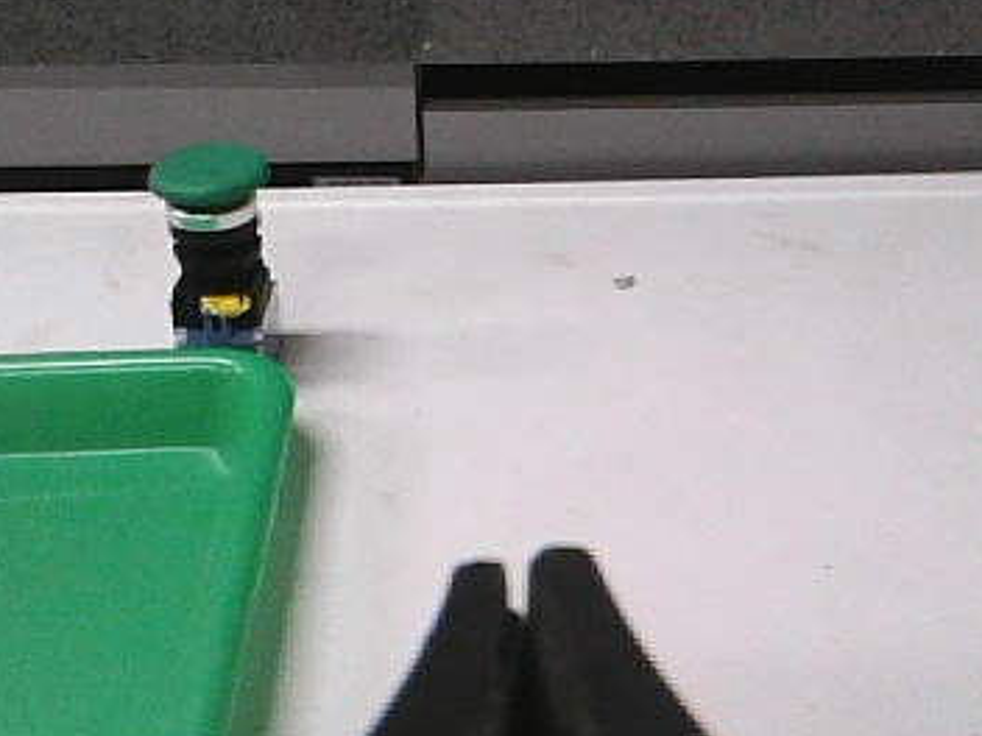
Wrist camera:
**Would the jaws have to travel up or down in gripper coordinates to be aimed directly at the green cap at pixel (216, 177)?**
down

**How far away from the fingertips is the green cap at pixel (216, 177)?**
33.7 cm

